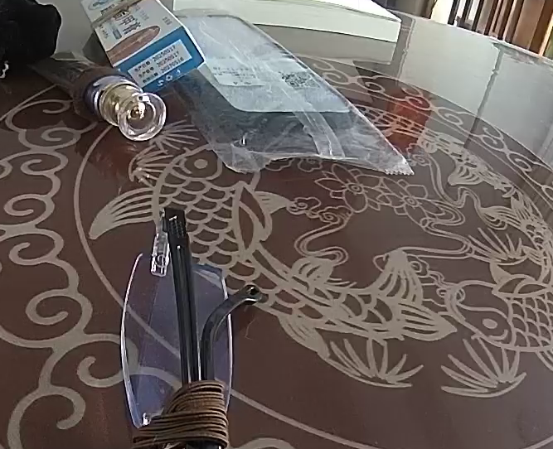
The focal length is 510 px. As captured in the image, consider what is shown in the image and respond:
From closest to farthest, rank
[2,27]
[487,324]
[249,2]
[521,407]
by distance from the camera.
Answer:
[521,407] < [487,324] < [2,27] < [249,2]

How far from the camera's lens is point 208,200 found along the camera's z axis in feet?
0.661

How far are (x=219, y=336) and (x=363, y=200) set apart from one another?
4.21 inches

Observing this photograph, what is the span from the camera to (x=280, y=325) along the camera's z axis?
0.523 ft

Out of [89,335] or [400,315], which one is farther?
[400,315]

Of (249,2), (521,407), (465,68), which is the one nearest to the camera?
(521,407)

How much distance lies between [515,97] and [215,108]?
1.149 feet

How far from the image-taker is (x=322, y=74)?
341 millimetres

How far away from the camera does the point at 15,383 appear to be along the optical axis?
12.0 centimetres

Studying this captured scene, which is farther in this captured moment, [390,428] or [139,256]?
[139,256]

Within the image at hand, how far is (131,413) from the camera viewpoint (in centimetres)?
12.3

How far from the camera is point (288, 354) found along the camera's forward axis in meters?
0.152

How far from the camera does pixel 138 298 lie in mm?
154

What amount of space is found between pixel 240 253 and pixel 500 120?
298 mm

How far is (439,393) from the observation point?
15.5cm

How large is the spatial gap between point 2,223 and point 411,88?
0.304 m

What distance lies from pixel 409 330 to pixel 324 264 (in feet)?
0.126

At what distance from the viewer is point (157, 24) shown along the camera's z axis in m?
0.256

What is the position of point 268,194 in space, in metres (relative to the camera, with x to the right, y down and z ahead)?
(-0.003, -0.013, 0.214)

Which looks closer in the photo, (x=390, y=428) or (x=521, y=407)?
(x=390, y=428)

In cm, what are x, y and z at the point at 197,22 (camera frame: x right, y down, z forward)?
(-4.5, -14.3, 33.9)

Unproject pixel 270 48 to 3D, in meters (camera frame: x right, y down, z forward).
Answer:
(0.003, -0.116, 0.324)

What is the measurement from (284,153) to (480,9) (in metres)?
2.424
